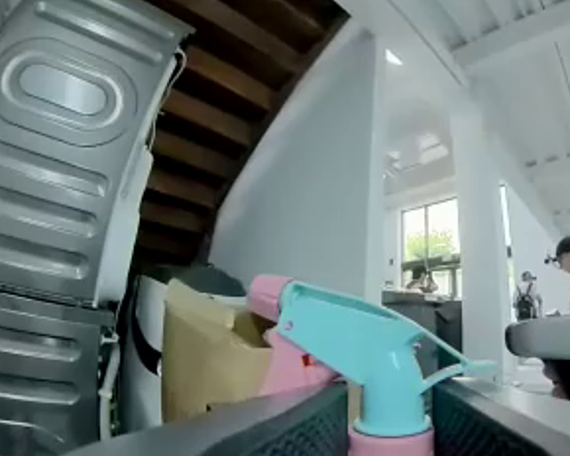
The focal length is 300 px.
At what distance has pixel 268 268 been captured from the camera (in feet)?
5.532

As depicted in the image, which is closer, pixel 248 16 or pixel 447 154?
pixel 248 16

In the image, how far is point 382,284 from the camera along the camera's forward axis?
1098mm

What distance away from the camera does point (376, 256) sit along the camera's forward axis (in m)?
1.109

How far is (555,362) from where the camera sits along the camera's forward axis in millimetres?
132

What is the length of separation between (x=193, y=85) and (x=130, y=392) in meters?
1.591

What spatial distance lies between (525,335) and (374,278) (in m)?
0.973

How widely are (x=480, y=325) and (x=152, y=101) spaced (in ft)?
5.773

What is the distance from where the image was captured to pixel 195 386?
1.996 ft

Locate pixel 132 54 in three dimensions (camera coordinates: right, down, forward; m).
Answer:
(-0.443, -0.468, 0.772)

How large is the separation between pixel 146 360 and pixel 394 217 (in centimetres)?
288.8

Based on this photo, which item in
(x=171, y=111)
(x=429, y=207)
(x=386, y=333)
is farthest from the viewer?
(x=429, y=207)

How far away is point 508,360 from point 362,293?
3.377 feet

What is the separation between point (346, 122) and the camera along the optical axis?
4.650 ft

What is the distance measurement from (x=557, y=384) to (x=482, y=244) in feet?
5.280

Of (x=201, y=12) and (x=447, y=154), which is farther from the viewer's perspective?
(x=447, y=154)

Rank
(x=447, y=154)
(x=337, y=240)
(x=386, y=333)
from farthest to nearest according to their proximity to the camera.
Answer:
1. (x=447, y=154)
2. (x=337, y=240)
3. (x=386, y=333)

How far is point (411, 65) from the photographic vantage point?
5.068 feet

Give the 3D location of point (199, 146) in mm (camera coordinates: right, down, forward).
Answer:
(-569, -527, 1990)

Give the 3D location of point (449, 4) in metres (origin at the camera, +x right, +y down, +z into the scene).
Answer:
(0.855, -1.349, 1.328)

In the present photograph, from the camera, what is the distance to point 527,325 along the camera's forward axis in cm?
13.7

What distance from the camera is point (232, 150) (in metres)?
2.047

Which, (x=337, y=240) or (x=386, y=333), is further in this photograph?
(x=337, y=240)
